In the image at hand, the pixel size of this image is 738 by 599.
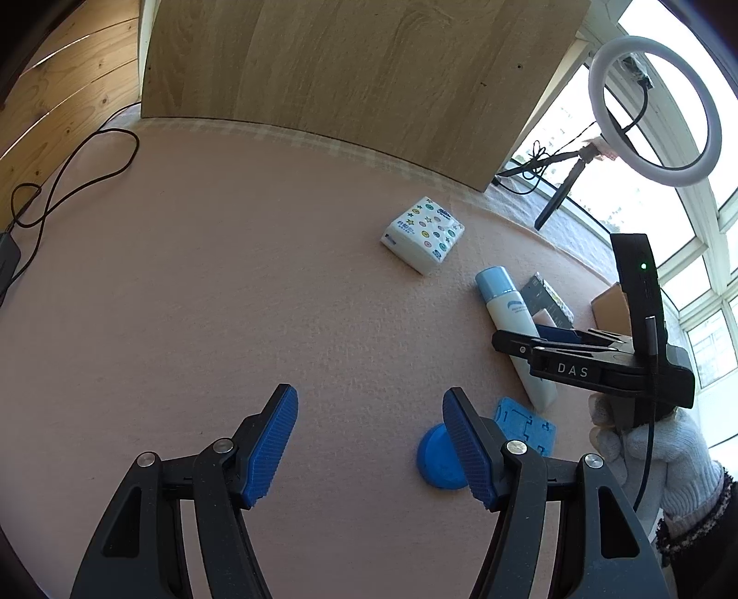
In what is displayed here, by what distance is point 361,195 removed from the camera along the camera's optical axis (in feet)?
0.914

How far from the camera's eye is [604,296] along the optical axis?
32.9 cm

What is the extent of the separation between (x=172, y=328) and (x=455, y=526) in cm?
24.0

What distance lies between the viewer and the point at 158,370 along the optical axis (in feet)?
0.464

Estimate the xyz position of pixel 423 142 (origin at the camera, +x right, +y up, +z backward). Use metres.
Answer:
(0.070, 0.230, -0.326)

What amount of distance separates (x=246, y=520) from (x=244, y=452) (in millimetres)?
99

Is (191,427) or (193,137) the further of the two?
(193,137)

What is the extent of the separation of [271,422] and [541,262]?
396 millimetres

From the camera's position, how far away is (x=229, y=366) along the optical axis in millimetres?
161

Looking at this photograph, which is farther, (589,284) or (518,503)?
(589,284)

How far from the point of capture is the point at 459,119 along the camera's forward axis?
296 mm

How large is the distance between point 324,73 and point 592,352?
0.390m

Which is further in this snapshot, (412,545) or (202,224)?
(202,224)

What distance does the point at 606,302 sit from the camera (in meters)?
0.323

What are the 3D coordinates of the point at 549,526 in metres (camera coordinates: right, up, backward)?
(0.168, -0.199, -0.170)

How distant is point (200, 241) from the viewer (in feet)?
0.632

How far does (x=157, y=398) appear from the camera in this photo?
13.4 centimetres

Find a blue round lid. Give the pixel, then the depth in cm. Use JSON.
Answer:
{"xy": [438, 461], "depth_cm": 16.3}
